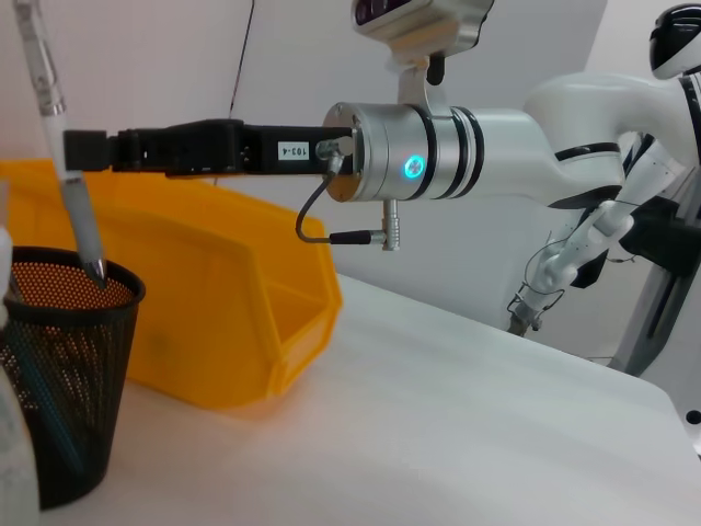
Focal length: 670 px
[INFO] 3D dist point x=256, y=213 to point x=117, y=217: 0.133 m
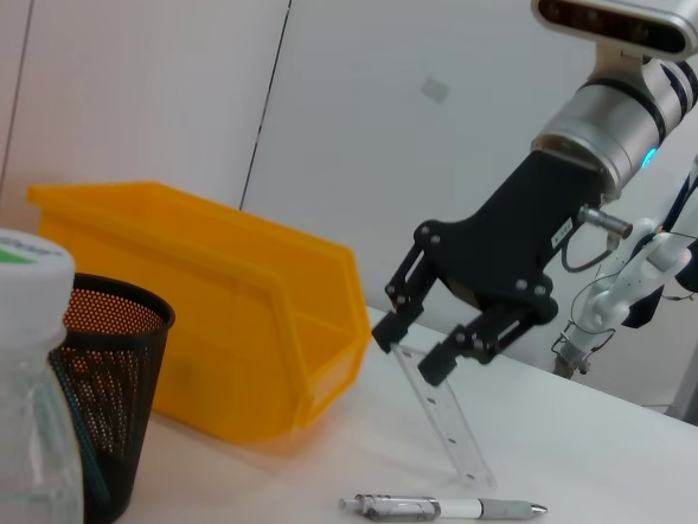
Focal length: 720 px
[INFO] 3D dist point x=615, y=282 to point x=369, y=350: 1.304 m
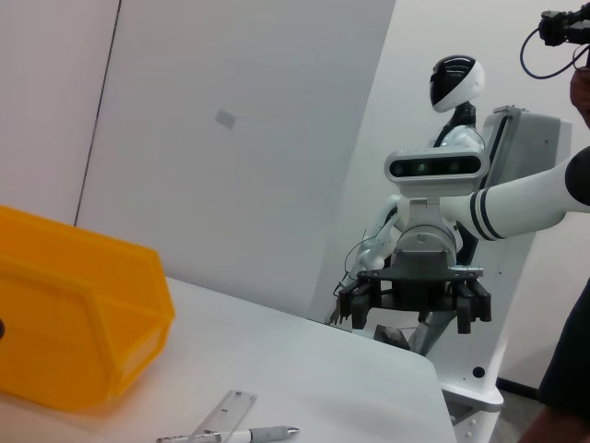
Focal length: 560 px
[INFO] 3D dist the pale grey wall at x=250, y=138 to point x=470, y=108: 1.423 m
